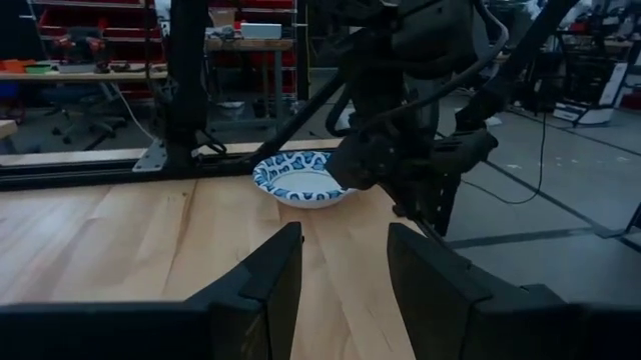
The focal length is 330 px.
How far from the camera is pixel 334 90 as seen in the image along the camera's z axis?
0.56 metres

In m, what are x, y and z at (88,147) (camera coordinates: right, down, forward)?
(-2.036, -0.305, 2.790)

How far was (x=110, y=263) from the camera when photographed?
38.1 cm

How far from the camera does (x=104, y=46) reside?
2.26 m

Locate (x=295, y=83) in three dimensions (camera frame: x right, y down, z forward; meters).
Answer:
(-0.293, -1.080, 3.530)

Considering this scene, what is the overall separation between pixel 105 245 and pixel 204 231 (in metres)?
0.12

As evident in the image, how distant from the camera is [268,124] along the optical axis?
9.537ft

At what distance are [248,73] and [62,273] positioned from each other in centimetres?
330.7

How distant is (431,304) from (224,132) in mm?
2887

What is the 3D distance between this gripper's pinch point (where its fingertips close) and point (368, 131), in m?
0.21

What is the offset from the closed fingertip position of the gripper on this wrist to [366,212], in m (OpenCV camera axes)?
(0.056, 0.027, 0.389)

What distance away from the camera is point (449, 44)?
25.8 cm

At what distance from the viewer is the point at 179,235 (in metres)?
0.43

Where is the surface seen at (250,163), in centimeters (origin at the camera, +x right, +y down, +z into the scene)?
(-13.5, -3.6, 61.1)

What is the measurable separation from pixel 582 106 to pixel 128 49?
506.5 centimetres

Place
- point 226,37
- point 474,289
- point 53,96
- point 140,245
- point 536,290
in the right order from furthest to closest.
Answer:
point 53,96 → point 226,37 → point 140,245 → point 536,290 → point 474,289

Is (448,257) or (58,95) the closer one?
(448,257)

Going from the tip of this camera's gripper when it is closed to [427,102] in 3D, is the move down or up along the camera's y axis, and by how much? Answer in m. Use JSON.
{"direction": "up", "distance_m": 0.093}

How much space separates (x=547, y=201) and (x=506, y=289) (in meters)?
2.65

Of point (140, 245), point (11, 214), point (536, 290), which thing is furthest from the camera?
point (11, 214)

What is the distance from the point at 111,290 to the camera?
34.3 cm

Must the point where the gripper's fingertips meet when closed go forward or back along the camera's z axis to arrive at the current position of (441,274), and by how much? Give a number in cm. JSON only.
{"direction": "back", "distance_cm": 3.9}

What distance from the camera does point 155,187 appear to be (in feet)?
1.82

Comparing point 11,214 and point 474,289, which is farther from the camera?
point 11,214

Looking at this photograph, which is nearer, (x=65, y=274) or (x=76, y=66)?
(x=65, y=274)

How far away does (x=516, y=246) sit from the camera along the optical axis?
1.77 m

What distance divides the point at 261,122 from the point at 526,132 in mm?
2975
